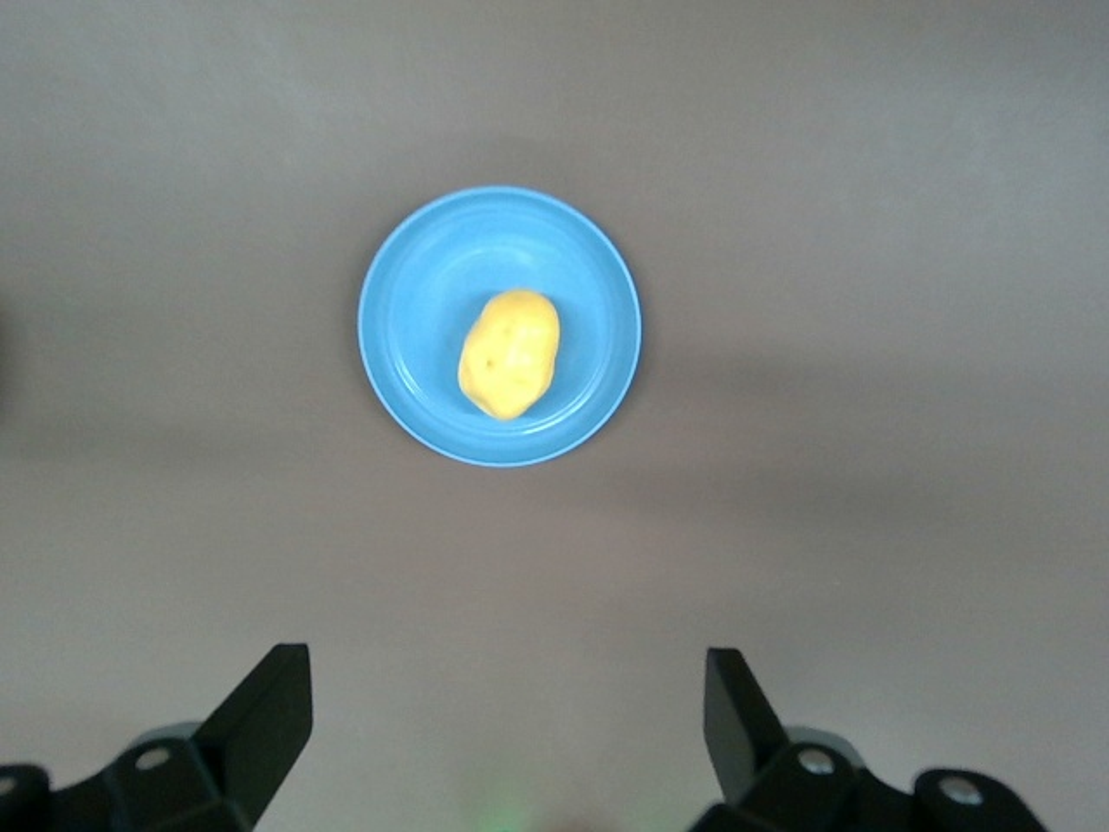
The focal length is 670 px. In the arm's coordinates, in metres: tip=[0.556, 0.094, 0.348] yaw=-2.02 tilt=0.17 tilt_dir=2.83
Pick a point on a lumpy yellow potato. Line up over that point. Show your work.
Lumpy yellow potato: pixel (506, 368)
Going straight down, the gripper lands at: (527, 381)
Error right in the picture ≈ -0.013 m
Error up in the picture ≈ 0.009 m
Picture right, in the arm's axes = (cos(yaw), sin(yaw)) = (cos(-2.02), sin(-2.02)) = (-0.434, -0.901)
Picture up, in the arm's axes = (-sin(yaw), cos(yaw)) = (0.901, -0.434)
Move = error right × picture right + error up × picture up = -0.013 × (-0.434, -0.901) + 0.009 × (0.901, -0.434) = (0.014, 0.008) m
Target = tip + move = (0.556, 0.094) + (0.014, 0.008) = (0.570, 0.102) m
Distance to move = √(0.014² + 0.008²) = 0.016 m
Lined up before moving (within 0.02 m)? 0.016 < 0.02, so yes
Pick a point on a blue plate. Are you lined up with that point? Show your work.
Blue plate: pixel (475, 243)
Going straight down, the gripper lands at: (527, 381)
Error right in the picture ≈ -0.034 m
Error up in the picture ≈ 0.089 m
Picture right, in the arm's axes = (cos(yaw), sin(yaw)) = (cos(-2.02), sin(-2.02)) = (-0.434, -0.901)
Picture up, in the arm's axes = (-sin(yaw), cos(yaw)) = (0.901, -0.434)
Move = error right × picture right + error up × picture up = -0.034 × (-0.434, -0.901) + 0.089 × (0.901, -0.434) = (0.095, -0.008) m
Target = tip + move = (0.556, 0.094) + (0.095, -0.008) = (0.651, 0.086) m
Distance to move = √(0.095² + (-0.008)²) = 0.095 m
Lined up (within 0.02 m)? 0.095 ≥ 0.02, so no
